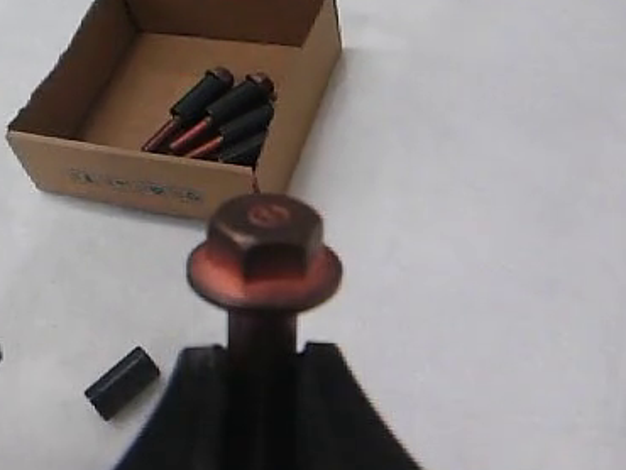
If I'm looking through this camera, how far away is the copper-coloured bolt @ <264, 264>? Answer: roughly 98 mm
If I'm looking through this camera, how far away is the spot at <329, 267>? Answer: roughly 102 mm
If I'm looking through this camera, how far away is the spot at <39, 327>? Answer: roughly 432 mm
If I'm looking through this camera, how far away is the spot at <589, 357>? Answer: roughly 391 mm
If I'm looking through this camera, how far away is the spot at <239, 161>? Answer: roughly 459 mm
